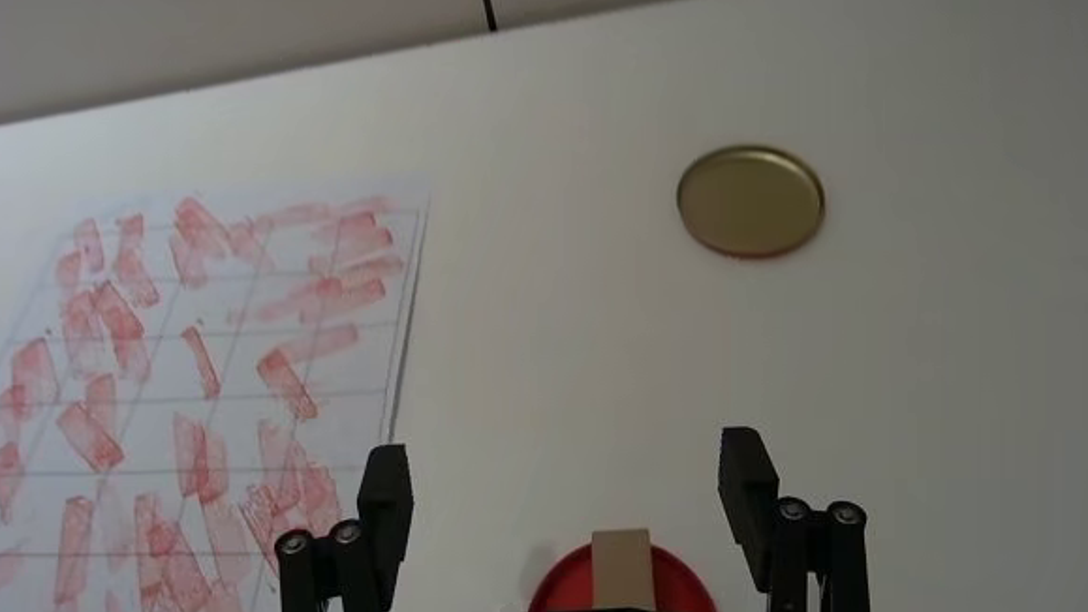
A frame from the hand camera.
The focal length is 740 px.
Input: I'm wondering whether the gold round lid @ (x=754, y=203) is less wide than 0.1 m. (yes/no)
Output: Yes.
